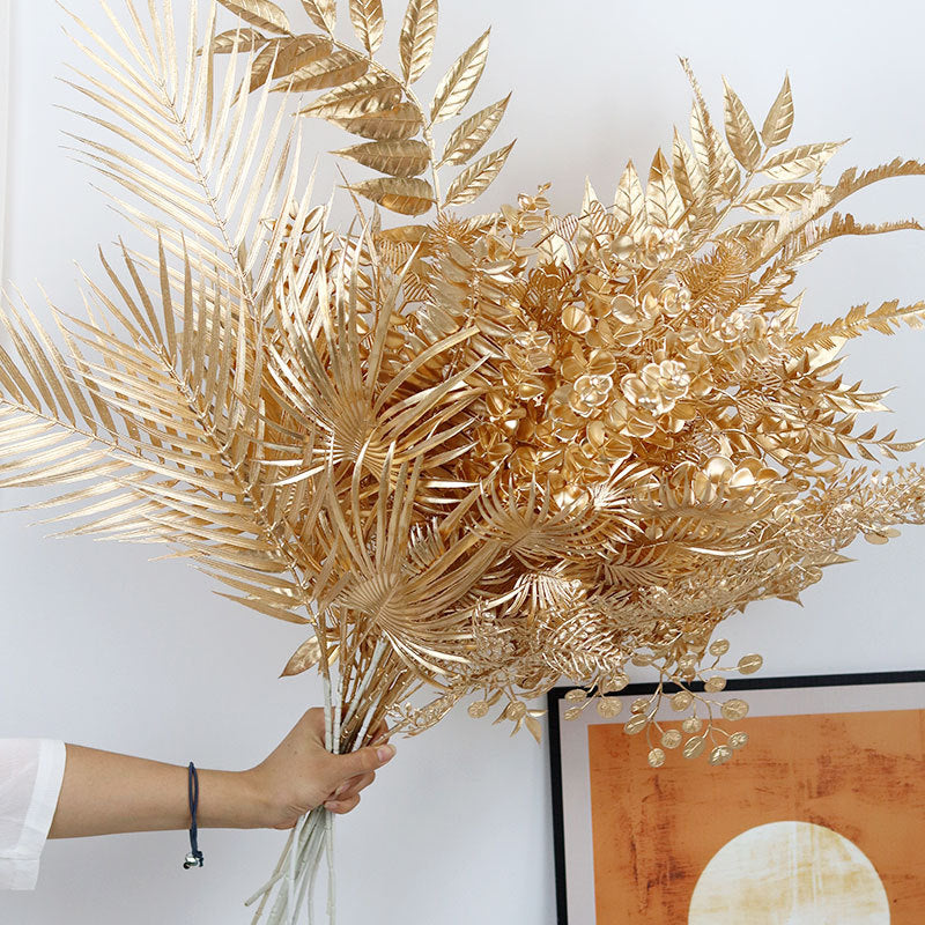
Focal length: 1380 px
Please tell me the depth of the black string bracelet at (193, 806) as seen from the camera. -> 41.0 inches
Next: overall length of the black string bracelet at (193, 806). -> 3.1 inches
